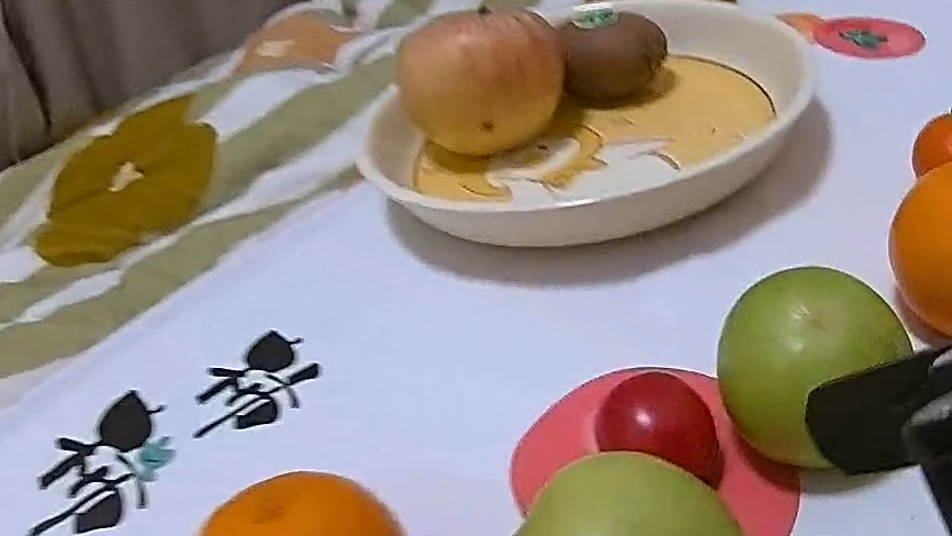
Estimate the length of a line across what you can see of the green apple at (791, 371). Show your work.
True span ≈ 5.0 cm
Opposite edges: (744, 437), (858, 279)
Span in pixels = √((858 - 744)² + (437 - 279)²) = 195 px
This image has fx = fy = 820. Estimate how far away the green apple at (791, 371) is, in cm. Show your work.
Distance from the camera = focal length · true span / span in pixels = 820 · 5.0 / 195 = 21.0 cm
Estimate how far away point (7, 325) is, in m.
0.69
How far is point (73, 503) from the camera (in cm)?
26.3
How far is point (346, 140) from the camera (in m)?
0.80
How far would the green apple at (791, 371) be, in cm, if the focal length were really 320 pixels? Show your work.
Distance from the camera = focal length · true span / span in pixels = 320 · 5.0 / 195 = 8.2 cm
